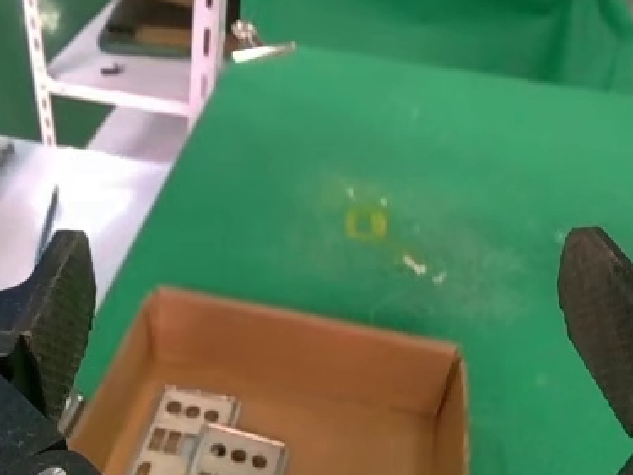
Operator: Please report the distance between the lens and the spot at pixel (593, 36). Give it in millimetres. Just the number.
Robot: 1240
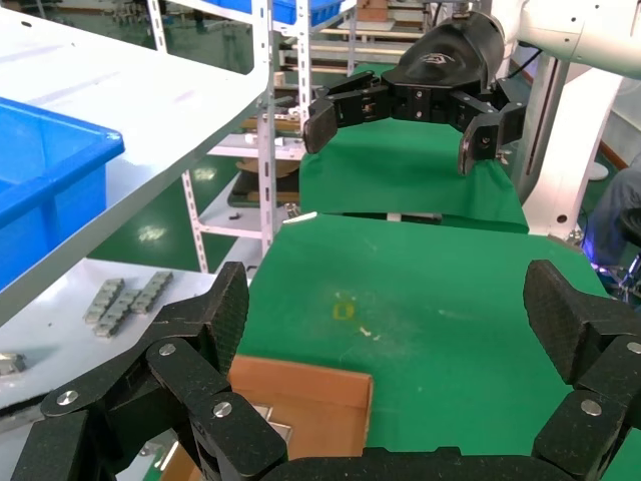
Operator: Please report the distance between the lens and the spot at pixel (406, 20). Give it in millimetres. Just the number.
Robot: 3381
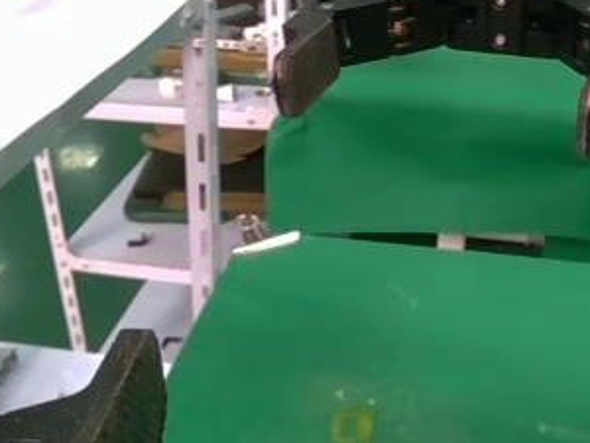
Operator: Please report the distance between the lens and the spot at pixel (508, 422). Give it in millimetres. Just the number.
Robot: 670
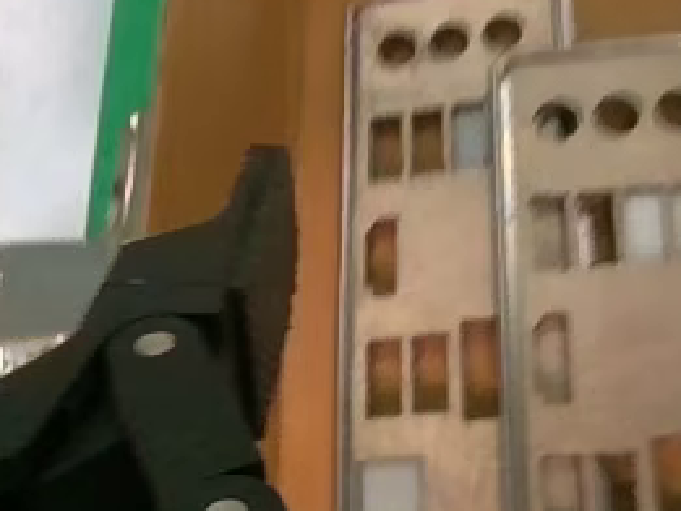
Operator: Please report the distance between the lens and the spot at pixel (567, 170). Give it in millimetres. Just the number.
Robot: 203
